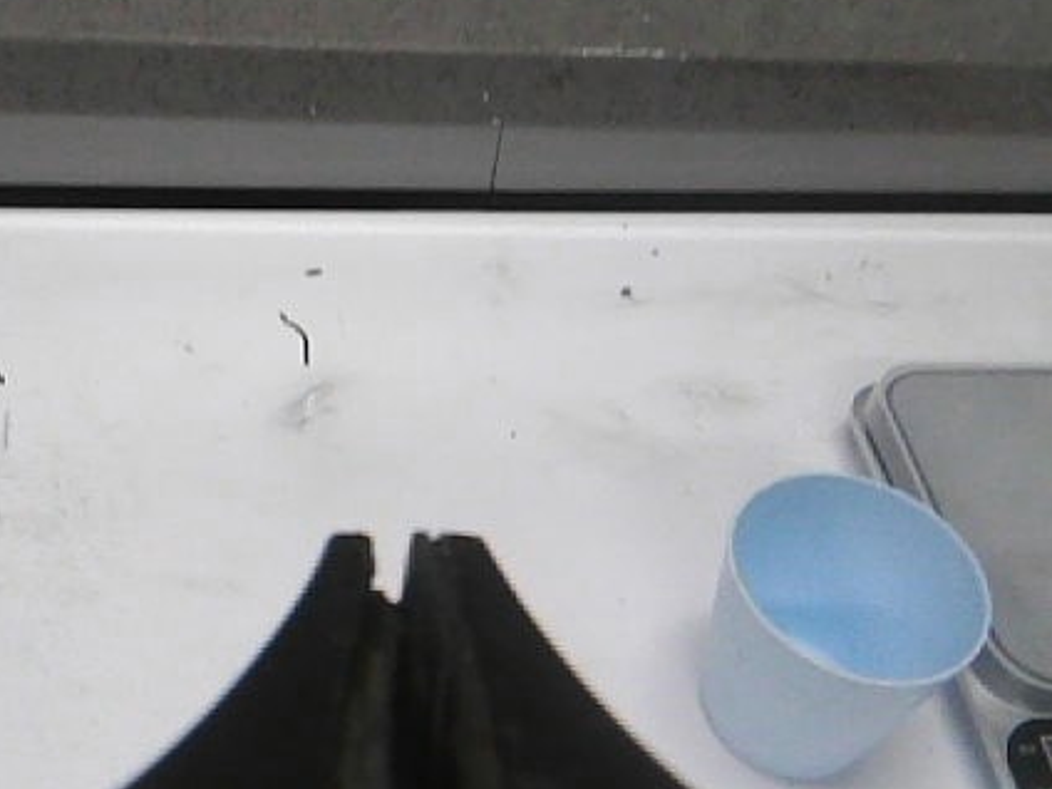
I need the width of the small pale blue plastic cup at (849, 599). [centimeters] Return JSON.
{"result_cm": 10.0}
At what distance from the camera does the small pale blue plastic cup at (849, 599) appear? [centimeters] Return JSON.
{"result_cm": 41.9}
